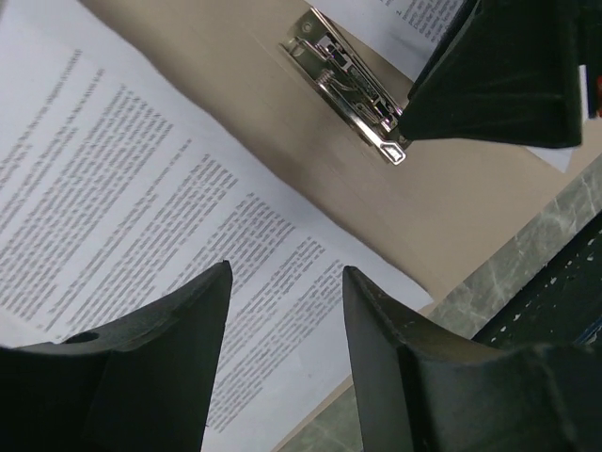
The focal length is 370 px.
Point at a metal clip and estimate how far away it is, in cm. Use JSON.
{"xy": [324, 56], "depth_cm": 21.2}
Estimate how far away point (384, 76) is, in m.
0.22
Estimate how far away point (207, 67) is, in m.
0.21
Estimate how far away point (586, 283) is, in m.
0.28
